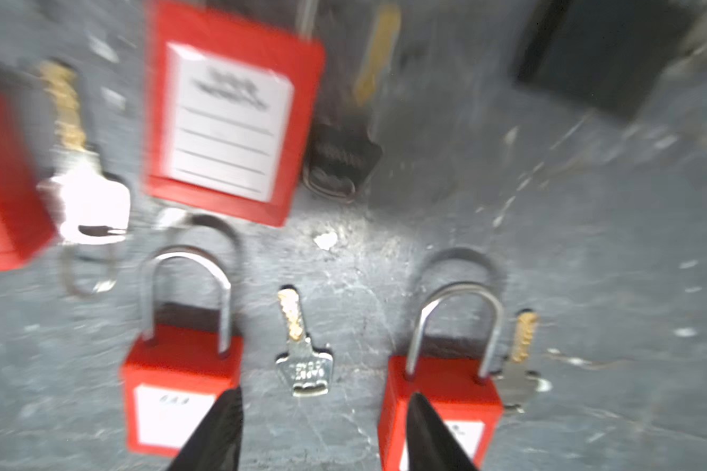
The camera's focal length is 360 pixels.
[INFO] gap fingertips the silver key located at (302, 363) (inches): 2.1
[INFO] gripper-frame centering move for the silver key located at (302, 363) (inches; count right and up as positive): [-0.3, -1.3]
